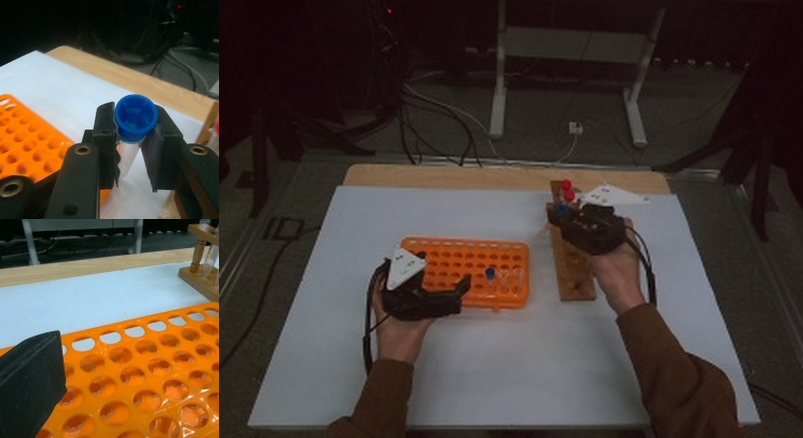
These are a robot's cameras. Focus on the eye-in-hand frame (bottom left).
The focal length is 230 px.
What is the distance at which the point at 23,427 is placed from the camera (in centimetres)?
7.1

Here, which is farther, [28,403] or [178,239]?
[178,239]

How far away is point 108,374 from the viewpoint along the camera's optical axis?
0.17 meters

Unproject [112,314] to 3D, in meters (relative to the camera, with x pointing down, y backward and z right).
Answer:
(-0.018, -0.301, 0.005)

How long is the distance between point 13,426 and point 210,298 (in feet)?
1.05

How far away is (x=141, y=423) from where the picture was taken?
0.14 metres

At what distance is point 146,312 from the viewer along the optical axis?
304mm

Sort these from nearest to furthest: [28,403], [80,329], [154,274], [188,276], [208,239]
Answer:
[28,403]
[80,329]
[208,239]
[188,276]
[154,274]

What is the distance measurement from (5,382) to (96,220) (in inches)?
69.04

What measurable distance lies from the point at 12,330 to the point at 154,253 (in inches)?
13.44

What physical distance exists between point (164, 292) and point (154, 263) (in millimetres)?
141

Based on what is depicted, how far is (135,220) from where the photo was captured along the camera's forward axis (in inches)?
66.69

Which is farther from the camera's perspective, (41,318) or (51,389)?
(41,318)

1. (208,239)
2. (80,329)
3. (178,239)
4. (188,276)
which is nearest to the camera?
(80,329)

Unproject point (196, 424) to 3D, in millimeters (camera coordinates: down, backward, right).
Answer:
(60, -137, 54)

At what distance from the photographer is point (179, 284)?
14.27 inches

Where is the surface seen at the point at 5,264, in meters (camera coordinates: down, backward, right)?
(-0.428, -1.734, -0.679)

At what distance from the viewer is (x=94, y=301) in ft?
1.06

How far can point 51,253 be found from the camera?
6.080 ft

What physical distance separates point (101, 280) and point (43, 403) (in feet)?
0.99

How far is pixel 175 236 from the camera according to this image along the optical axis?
2337 millimetres

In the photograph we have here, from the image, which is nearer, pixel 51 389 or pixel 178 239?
pixel 51 389
